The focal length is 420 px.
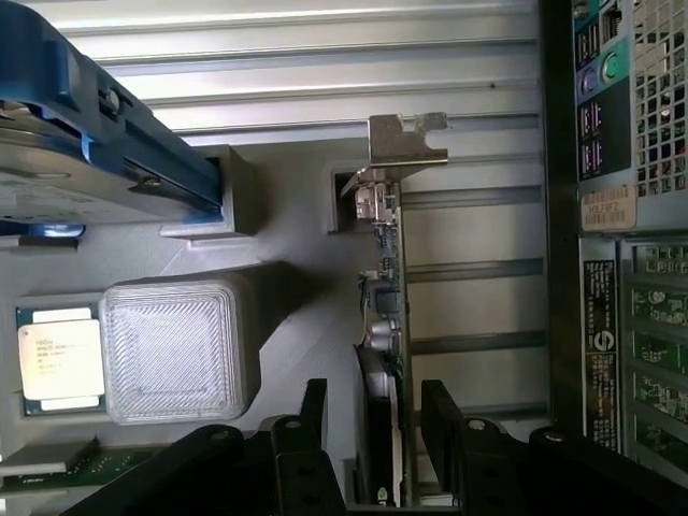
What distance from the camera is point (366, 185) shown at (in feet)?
0.480

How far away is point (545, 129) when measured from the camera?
0.210 m

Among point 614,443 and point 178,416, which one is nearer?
point 178,416

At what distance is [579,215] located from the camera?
0.209 meters

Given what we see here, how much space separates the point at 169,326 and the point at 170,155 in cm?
7.0

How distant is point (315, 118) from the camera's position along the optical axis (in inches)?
8.91

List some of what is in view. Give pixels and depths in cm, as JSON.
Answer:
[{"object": "grey parts holder", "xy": [291, 226], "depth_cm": 22.2}, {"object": "gpu", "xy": [386, 312], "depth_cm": 14.9}, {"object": "square silver processor chip", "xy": [59, 358], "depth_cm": 20.3}]

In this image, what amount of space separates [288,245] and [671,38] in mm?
177

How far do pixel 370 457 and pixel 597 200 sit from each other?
15.2 cm

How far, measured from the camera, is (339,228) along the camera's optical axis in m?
0.195

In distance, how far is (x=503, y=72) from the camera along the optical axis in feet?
0.740

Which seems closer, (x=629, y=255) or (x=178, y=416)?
(x=178, y=416)

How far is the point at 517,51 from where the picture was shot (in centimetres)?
22.5

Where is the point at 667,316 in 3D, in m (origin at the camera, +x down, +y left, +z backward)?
(0.027, -0.161, -0.207)

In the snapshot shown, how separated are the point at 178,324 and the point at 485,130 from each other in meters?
0.199

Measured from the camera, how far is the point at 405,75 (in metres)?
0.226

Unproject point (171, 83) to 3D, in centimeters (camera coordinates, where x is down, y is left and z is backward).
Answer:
(-9.7, 9.2, -22.6)
